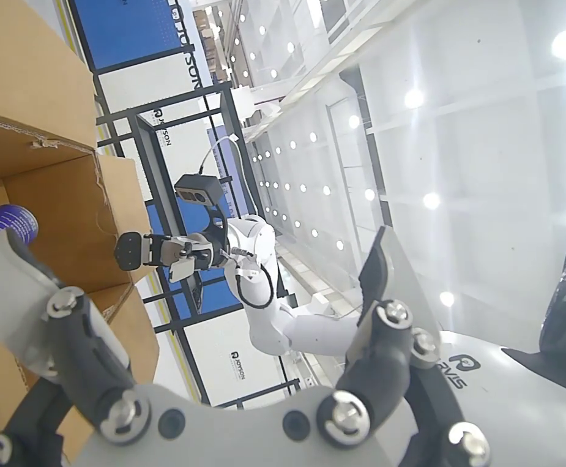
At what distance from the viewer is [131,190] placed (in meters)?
0.517

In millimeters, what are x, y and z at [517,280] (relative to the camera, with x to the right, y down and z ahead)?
(2904, 580, 3980)

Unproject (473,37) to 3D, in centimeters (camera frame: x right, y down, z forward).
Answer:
(220.1, -224.1, 343.5)

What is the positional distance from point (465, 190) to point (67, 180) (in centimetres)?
464.8

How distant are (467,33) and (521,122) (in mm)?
1196

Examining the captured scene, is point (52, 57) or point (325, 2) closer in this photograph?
point (52, 57)

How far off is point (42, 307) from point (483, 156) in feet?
15.133

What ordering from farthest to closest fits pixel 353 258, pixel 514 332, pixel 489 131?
pixel 353 258 → pixel 514 332 → pixel 489 131

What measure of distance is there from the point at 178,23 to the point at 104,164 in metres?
3.124

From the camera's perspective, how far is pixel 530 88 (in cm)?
320.2

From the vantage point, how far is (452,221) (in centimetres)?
442.2

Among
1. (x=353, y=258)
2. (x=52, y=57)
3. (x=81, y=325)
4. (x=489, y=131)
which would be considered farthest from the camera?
(x=353, y=258)

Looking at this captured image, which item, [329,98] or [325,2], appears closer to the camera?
[325,2]

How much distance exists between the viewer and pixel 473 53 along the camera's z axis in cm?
351.2

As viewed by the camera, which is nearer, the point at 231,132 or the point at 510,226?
the point at 231,132

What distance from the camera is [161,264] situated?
42.9cm

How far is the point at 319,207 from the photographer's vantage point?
6.731 meters

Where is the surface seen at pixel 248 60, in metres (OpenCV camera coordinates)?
(-0.715, -3.763, 6.088)

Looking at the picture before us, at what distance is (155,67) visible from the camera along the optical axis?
8.766 ft

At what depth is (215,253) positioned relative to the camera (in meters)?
0.452

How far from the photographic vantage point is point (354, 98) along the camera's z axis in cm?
504.3

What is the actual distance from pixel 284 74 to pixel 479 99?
350.5 centimetres

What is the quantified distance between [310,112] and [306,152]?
2.798ft
